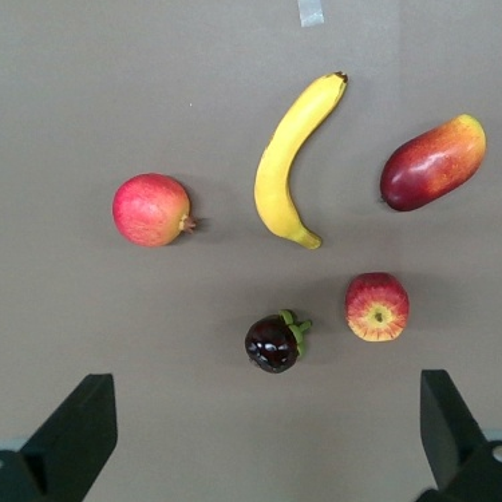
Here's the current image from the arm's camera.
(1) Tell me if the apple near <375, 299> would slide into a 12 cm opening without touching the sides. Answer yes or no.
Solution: Yes
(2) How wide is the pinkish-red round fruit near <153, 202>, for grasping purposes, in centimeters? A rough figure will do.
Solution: 8
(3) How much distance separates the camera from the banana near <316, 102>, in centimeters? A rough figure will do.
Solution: 52
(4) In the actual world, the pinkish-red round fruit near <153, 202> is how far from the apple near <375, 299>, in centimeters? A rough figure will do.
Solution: 24
